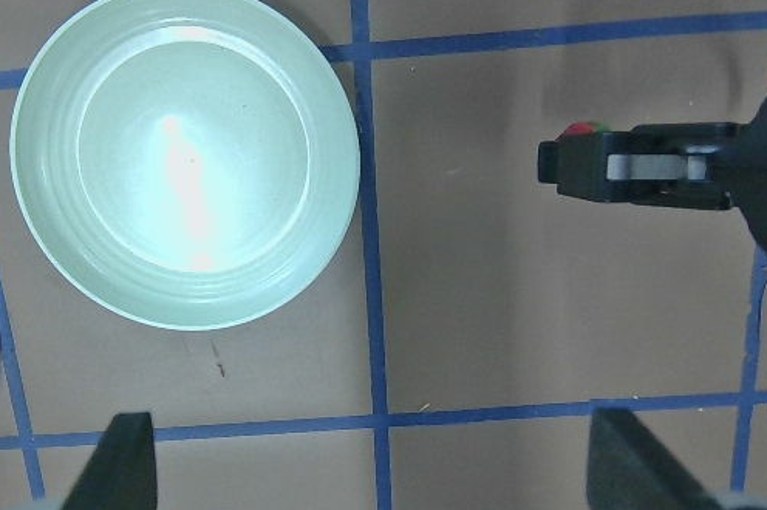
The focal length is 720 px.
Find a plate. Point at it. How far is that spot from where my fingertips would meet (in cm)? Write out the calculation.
Where the fingertips would meet: at (370, 426), depth ≈ 15.9 cm
Plate: at (184, 133), depth ≈ 41.7 cm
Ahead = object depth − fingertip depth = 41.7 − 15.9 = 25.8 cm
Right of the fingertips ≈ -8.9 cm
Down from the fingertips ≈ -10.7 cm
Total distance = √(ahead² + right² + down²) = √(25.8² + (-8.9)² + (-10.7)²) = 29.3 cm
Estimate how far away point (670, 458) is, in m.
0.12
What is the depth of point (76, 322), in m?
0.46
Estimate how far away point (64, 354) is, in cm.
46.5
